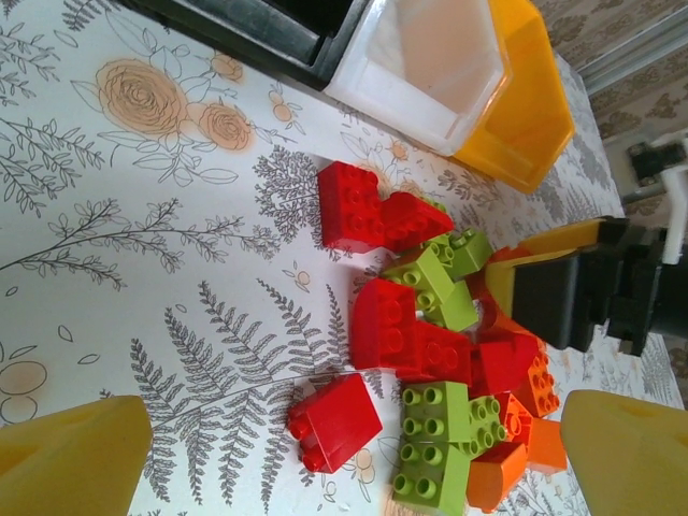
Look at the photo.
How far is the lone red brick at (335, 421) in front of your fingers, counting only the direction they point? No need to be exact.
3 in
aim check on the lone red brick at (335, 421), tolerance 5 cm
Nope
